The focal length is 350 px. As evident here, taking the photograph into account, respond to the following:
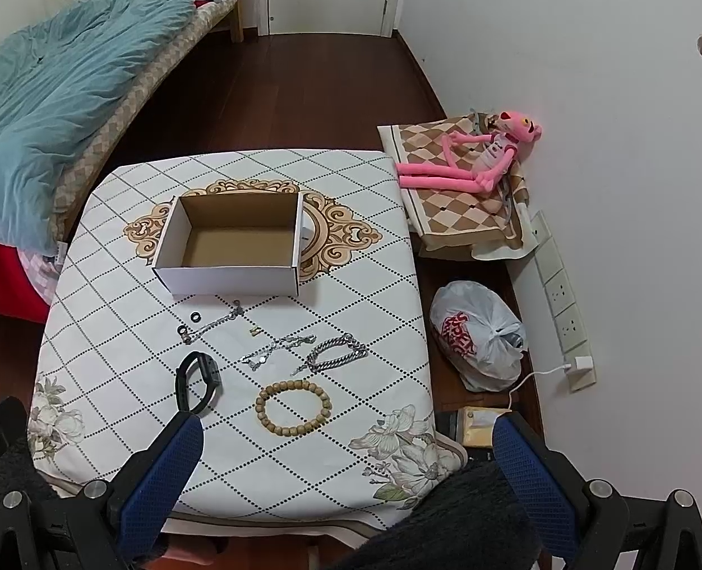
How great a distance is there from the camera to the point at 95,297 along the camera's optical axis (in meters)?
0.412

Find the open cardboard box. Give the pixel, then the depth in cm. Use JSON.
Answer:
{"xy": [233, 248], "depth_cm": 46.8}

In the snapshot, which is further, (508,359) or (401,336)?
(508,359)

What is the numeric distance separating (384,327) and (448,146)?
0.718m

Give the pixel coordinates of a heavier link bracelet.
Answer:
[337,354]

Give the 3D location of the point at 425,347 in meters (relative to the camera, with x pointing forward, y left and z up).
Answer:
(0.421, -0.094, -0.078)

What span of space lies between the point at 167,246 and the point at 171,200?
0.155m

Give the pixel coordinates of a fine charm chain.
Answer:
[275, 351]

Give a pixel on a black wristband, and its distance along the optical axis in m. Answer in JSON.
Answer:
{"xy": [196, 380], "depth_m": 0.373}

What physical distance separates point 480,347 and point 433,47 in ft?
4.760

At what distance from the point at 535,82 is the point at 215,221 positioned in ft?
2.723

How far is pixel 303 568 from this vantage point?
1.905 ft

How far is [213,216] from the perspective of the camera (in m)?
0.464

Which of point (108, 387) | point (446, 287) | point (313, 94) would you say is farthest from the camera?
point (313, 94)

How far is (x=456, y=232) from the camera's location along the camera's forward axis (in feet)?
2.656

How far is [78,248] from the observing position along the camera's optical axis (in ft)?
1.482

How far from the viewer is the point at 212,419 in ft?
1.155

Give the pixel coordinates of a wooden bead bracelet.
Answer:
(292, 405)

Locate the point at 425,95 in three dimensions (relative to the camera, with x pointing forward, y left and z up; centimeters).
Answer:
(154.5, -37.3, 96.8)

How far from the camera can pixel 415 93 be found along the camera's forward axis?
156.0cm

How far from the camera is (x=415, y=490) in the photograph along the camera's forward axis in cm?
33.2

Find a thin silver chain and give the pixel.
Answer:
(224, 315)

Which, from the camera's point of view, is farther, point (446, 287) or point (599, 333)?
point (446, 287)
